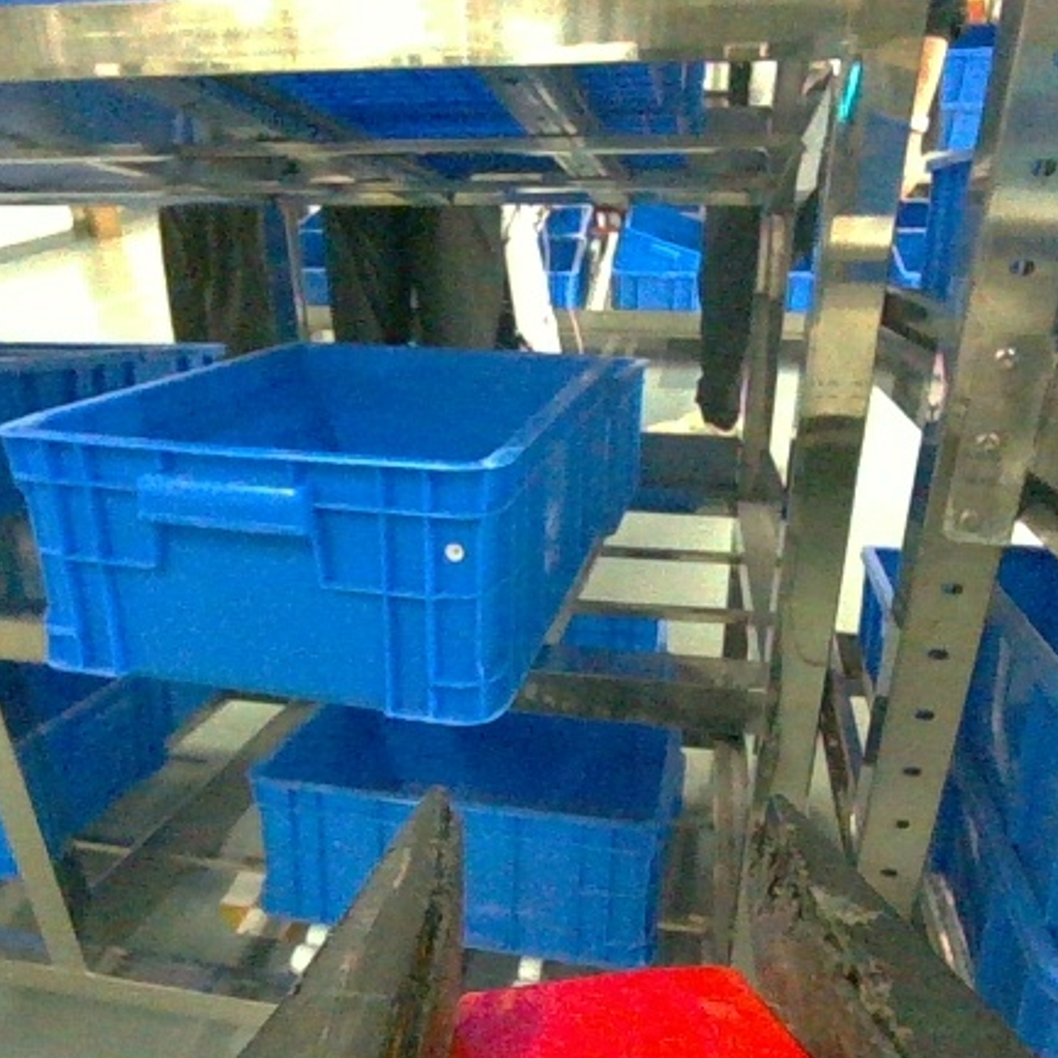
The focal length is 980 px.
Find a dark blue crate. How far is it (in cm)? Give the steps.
Location: (328, 822)
Edges: (255, 790), (663, 853)
Span in pixels = sqrt((663 - 255)**2 + (853 - 790)**2) = 413 px
Real span ~ 41.5 cm
Depth = focal length * real span / span in pixels = 980 * 41.5 / 413 = 98.5 cm
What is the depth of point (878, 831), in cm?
75.6
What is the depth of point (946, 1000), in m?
0.071
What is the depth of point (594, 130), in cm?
82.1
